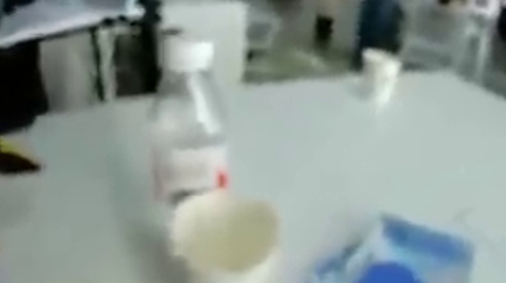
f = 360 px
Compared to 2.1 cm, is the bottle wider?
Answer:
Yes
Estimate the actual length of the bottle. [cm] No need to be exact.
Answer:
Estimated 11 cm.
How far off is the paper cup at pixel 225,235 from whoever took this picture (cm)? No need to be exact.
Answer:
Close to 25 cm.
Give me the direct distance from the paper cup at pixel 225,235 to the bottle at pixel 188,113. [cm] No need to be exact.
Answer:
Roughly 9 cm.
